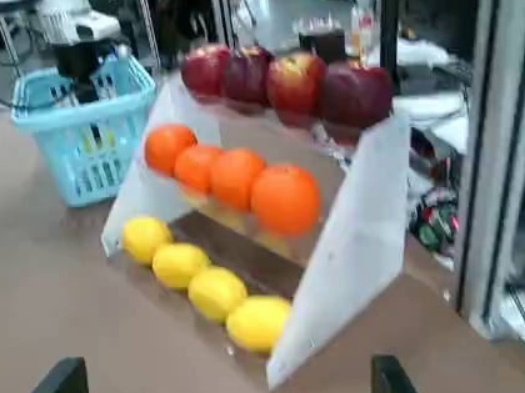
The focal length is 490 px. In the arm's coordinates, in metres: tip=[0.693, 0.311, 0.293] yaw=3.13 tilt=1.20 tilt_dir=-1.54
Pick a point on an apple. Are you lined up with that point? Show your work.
Apple: at (296, 74)
Going straight down, the gripper lands: below the picture
Error right in the picture ≈ 0.045 m
Error up in the picture ≈ 0.403 m
Picture right, in the arm's axes = (cos(yaw), sin(yaw)) = (cos(3.13), sin(3.13)) = (-1.000, 0.012)
Picture up, in the arm's axes = (-sin(yaw), cos(yaw)) = (-0.012, -1.000)
Move = error right × picture right + error up × picture up = 0.045 × (-1.000, 0.012) + 0.403 × (-0.012, -1.000) = (-0.050, -0.402) m
Target = tip + move = (0.693, 0.311) + (-0.050, -0.402) = (0.643, -0.091) m
Distance to move = √((-0.050)² + (-0.402)²) = 0.405 m
Lined up (within 0.02 m)? 0.405 ≥ 0.02, so no
